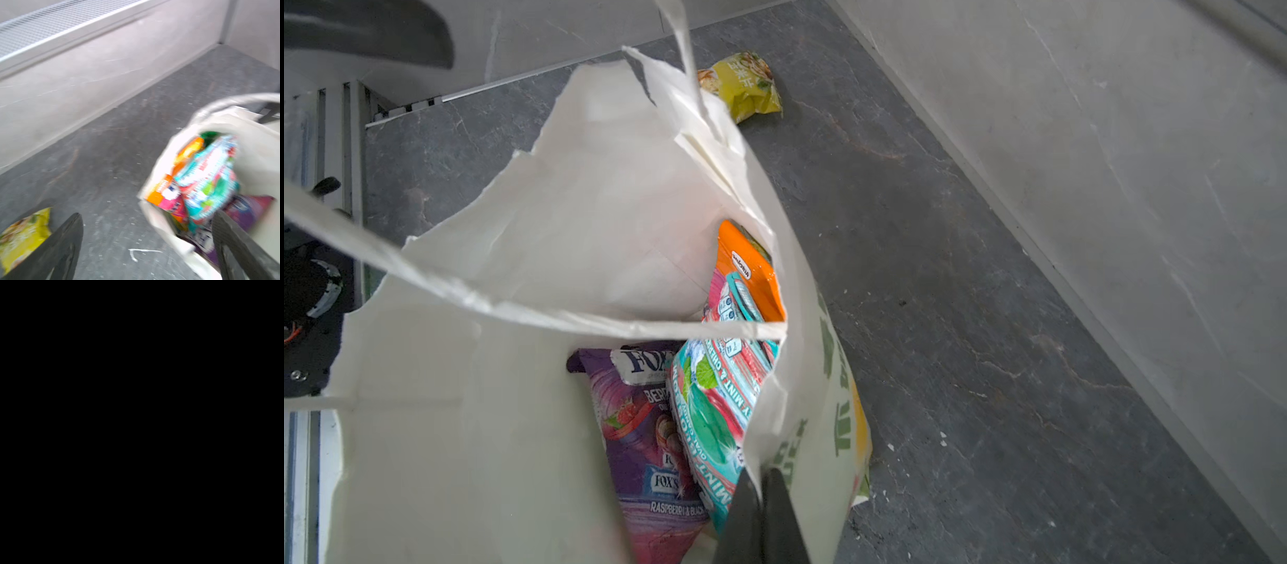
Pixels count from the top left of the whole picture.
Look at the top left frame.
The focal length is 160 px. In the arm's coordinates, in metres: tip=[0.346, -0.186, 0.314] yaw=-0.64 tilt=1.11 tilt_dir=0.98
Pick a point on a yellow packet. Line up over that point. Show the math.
Yellow packet: pixel (22, 237)
Where the gripper would land: (161, 247)
Offset right in the image ≈ -0.279 m
Offset up in the image ≈ 0.016 m
Image right, in the arm's axes = (cos(yaw), sin(yaw)) = (cos(-0.64), sin(-0.64)) = (0.802, -0.597)
Image up, in the arm's axes = (-sin(yaw), cos(yaw)) = (0.597, 0.802)
Move = offset right * image right + offset up * image up = -0.279 * (0.802, -0.597) + 0.016 * (0.597, 0.802) = (-0.214, 0.179) m
Goal = tip + move = (0.346, -0.186) + (-0.214, 0.179) = (0.132, -0.007) m
Length of the move = sqrt((-0.214)^2 + 0.179^2) = 0.279 m
Lined up to begin with (within 0.02 m)? 0.279 >= 0.02, so no
